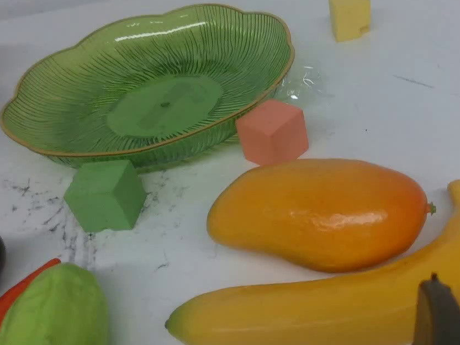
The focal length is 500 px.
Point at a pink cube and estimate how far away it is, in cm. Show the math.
Position in the image: (271, 127)
Edges: (239, 138), (304, 125)
Size in pixels = √((304 - 239)² + (138 - 125)²) = 66 px
True size ≈ 4.9 cm
Depth = focal length · true size / size in pixels = 500 · 4.9 / 66 = 37.1 cm
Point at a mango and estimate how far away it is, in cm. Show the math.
Position in the image: (329, 213)
Edges: (230, 186), (416, 236)
Size in pixels = √((416 - 230)² + (236 - 186)²) = 193 px
True size ≈ 10.8 cm
Depth = focal length · true size / size in pixels = 500 · 10.8 / 193 = 28.0 cm
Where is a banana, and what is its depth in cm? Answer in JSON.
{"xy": [342, 317], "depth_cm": 22.5}
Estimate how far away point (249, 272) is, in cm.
29.8
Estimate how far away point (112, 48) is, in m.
0.502
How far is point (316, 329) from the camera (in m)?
0.225
